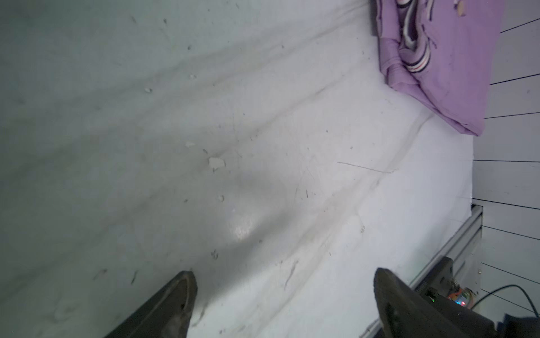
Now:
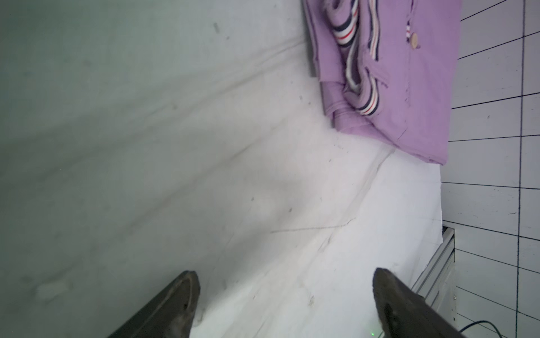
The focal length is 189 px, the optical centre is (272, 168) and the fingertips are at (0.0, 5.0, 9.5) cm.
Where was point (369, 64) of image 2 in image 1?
[424, 22]
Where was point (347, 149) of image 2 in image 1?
[395, 106]
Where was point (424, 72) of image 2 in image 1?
[466, 40]
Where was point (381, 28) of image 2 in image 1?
out of view
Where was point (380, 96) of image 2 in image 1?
[431, 54]
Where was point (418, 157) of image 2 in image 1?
[455, 125]
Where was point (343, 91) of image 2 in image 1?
[398, 48]
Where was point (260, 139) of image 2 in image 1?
[333, 83]
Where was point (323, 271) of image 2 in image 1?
[372, 207]
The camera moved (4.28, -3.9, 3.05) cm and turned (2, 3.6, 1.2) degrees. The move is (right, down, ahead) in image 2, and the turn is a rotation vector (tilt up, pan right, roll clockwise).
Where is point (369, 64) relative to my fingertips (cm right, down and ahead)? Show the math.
Same point in image 1: (424, 22)
Lens distortion: small
Corrected for the turn = (424, 22) rotated by (-2, -3.6, -1.2) degrees = (399, 36)
Parallax in x = 399 - 369 = 30 px
Pixels from centre = 399 - 272 = 127 px
Depth = (focal length × move right - pixels from centre × move ahead) / parallax = (189 × 4.28 - 127 × 3.05) / 30 = (808.92 - 387.35) / 30 = 421.57 / 30 = 14.1 cm
Right of the camera ≈ 7.2 cm
Down from the camera ≈ -7.3 cm
Offset = (right, down, depth) - fingertips = (7.2, -7.3, 14.1) - (0.0, 5.0, 9.5) = (7.2, -12.3, 4.6) cm
Between the fingers? no
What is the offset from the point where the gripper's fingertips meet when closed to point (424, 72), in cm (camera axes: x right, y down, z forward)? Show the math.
Same point in image 1: (466, 40)
Lens distortion: small, but non-square pixels can throw off triangulation
Estimated depth ≈ 21.6 cm
Right of the camera ≈ 17.4 cm
Down from the camera ≈ -10.3 cm
Offset = (right, down, depth) - fingertips = (17.4, -10.3, 21.6) - (0.0, 5.0, 9.5) = (17.4, -15.3, 12.1) cm
Between the fingers? no
